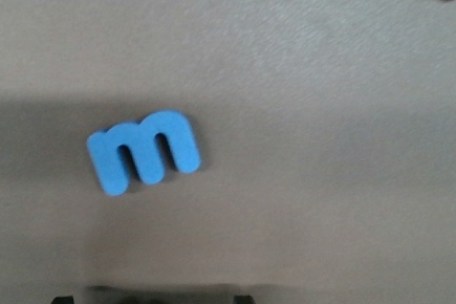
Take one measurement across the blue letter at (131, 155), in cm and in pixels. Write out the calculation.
Real span: about 3.7 cm
Edges: (95, 167), (193, 136)
Apparent span = sqrt((193 - 95)^2 + (167 - 136)^2) = 103 px
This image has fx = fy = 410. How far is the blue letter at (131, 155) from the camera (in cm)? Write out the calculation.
Distance from the camera = focal length * real span / apparent span = 410 * 3.7 / 103 = 14.7 cm
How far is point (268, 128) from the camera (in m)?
0.150
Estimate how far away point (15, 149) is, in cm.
15.2
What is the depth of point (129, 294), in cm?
16.3
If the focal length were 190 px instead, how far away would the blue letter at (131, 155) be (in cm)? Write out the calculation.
Distance from the camera = focal length * real span / apparent span = 190 * 3.7 / 103 = 6.8 cm
